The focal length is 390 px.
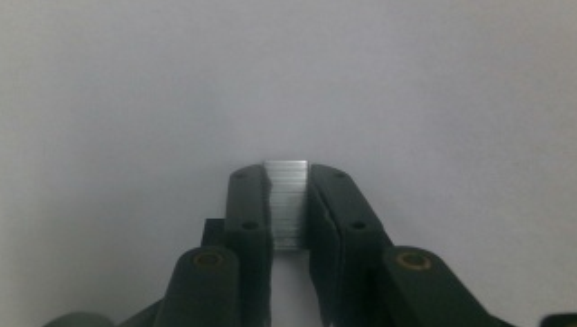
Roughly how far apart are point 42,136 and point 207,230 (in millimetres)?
67

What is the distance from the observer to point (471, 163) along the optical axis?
119 mm

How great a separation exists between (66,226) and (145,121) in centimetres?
3.9

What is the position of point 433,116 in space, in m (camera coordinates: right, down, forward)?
(0.042, -0.014, 0.120)

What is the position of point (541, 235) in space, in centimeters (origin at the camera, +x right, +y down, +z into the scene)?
(7.1, 2.1, 11.8)

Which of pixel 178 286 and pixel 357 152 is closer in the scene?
pixel 178 286

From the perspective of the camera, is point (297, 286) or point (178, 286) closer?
point (178, 286)

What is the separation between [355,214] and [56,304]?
9.1cm

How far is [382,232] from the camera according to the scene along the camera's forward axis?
73mm

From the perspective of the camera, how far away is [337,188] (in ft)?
0.28

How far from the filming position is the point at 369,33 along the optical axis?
121 millimetres

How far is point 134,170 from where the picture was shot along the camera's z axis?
112mm

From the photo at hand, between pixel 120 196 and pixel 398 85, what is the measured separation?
0.290 ft

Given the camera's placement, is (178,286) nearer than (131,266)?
Yes

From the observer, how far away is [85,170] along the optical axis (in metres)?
0.11

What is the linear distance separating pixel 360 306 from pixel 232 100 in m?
0.07

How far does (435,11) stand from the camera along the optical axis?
0.404 ft

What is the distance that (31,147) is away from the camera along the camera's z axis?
0.11 m

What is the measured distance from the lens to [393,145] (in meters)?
0.12

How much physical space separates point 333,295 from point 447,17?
3.64 inches

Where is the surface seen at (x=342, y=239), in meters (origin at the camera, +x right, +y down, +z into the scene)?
(0.010, 0.014, 0.072)
